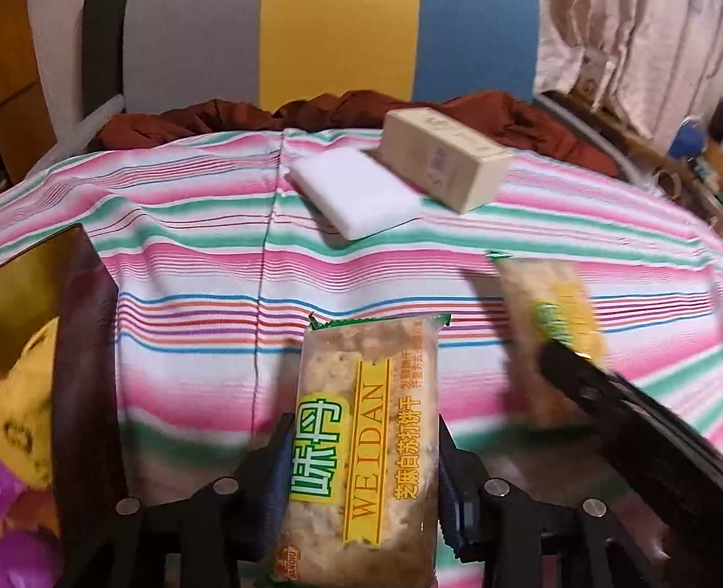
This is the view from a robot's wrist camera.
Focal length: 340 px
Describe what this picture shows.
A gripper holds a clear snack packet above a striped cloth, with a similar packet, a small cream box, a white item and part of a dark-sided container around it.
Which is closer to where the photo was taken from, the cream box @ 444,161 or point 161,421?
point 161,421
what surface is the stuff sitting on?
a striped cloth
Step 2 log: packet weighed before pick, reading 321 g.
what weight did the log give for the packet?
The log gave 321 g.
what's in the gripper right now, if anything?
The gripper is holding a clear packet of crackers labelled WEIDAN.
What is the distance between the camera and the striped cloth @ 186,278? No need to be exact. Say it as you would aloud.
seven inches
